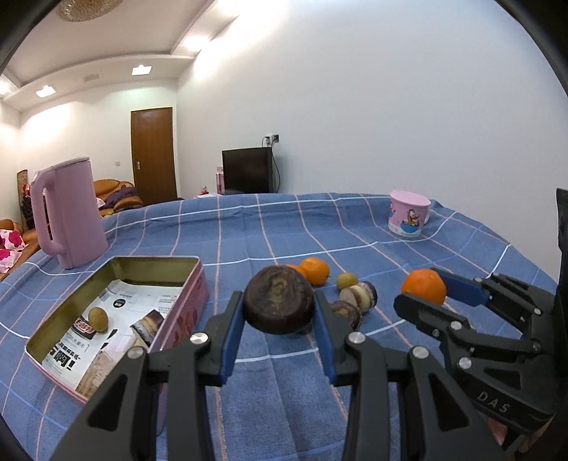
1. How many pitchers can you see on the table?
One
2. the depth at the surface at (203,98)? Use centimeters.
246.1
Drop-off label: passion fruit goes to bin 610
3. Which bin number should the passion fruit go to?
Bin 610
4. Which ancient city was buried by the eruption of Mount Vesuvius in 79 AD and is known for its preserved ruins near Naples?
Pompeii
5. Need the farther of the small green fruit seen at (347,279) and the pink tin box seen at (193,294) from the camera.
small green fruit
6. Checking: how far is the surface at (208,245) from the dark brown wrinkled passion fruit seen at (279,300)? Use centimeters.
30.9
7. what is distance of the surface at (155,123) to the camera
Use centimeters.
328.1
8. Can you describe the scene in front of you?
A table with a blue patterned cloth holds an open box, a tall pitcher, a small cup and several round, fruit-like items. A dark round object is between the fingers of my gripper. Behind the table is a bright room with pale walls, a brown door and a dark screen.
